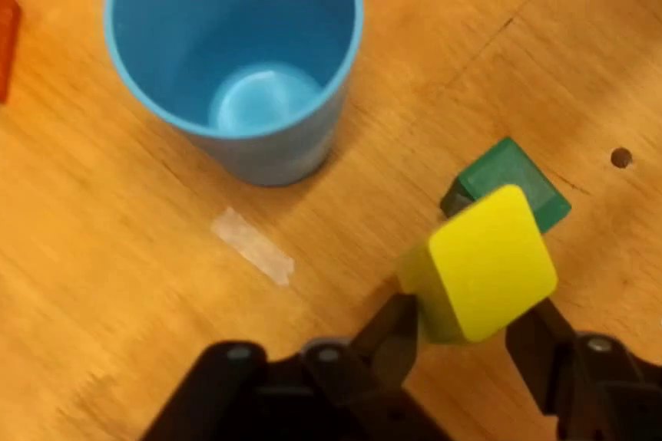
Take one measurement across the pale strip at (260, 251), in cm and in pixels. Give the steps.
Actual size ≈ 4.2 cm
Edge pixels: (218, 216), (289, 276)
Size in pixels = √((289 - 218)² + (276 - 216)²) = 93 px
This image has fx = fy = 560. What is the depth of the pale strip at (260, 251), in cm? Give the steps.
Depth = focal length · actual size / size in pixels = 560 · 4.2 / 93 = 25.3 cm
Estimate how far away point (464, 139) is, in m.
0.259
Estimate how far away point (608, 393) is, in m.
0.101
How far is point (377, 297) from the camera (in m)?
0.247
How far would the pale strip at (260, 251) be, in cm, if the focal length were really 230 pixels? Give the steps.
Depth = focal length · actual size / size in pixels = 230 · 4.2 / 93 = 10.4 cm
